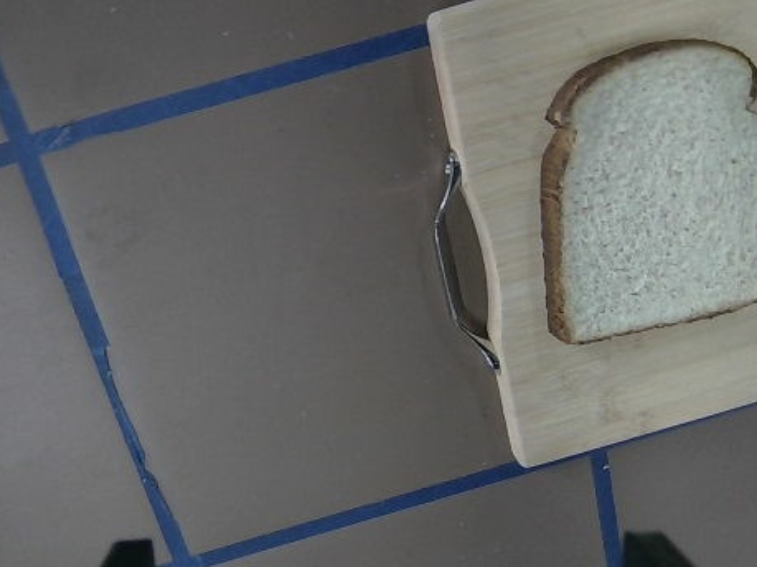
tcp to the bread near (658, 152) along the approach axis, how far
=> 19.7 centimeters
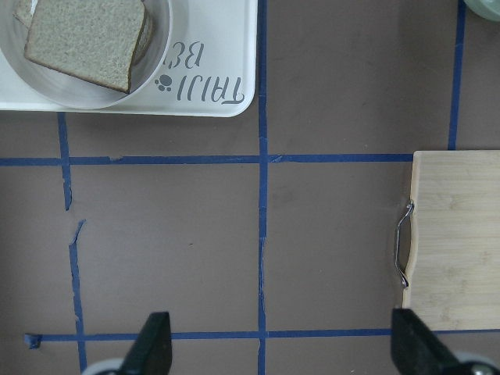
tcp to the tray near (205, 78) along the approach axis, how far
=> 29.2 centimeters
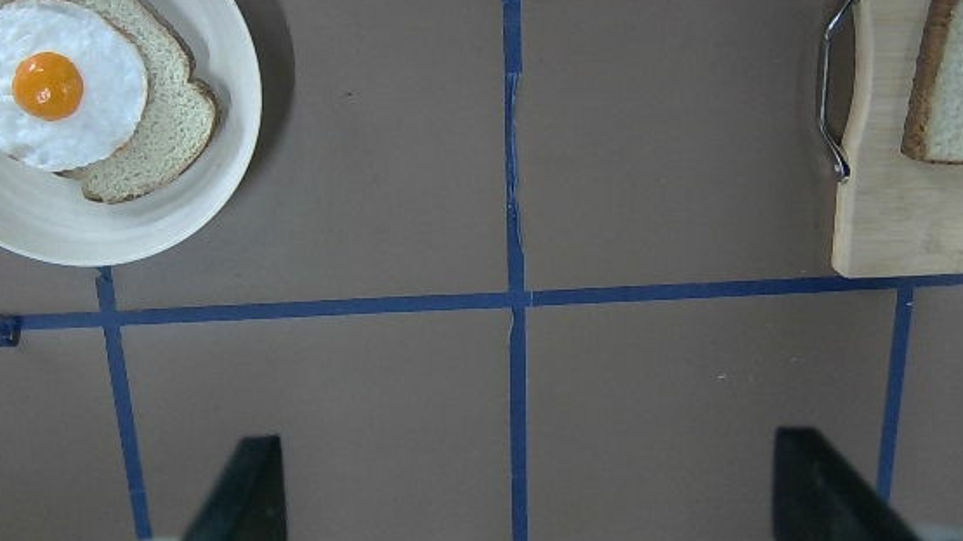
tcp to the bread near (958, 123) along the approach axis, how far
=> 28.7 centimeters
